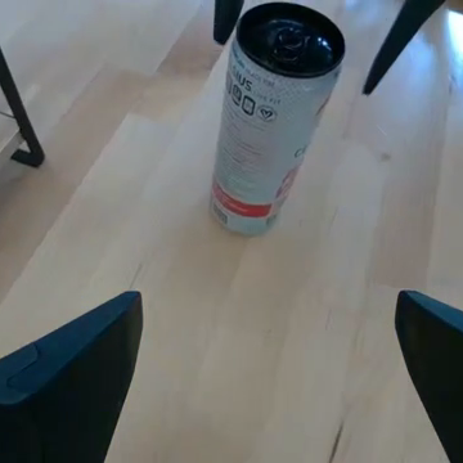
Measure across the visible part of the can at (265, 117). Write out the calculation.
Actual size ~ 5.3 cm
Edges: (223, 105), (313, 131)
Size in the image = sqrt((313 - 223)**2 + (131 - 105)**2) = 94 px
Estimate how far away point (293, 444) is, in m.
0.261
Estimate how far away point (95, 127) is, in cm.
35.8
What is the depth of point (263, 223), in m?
0.311
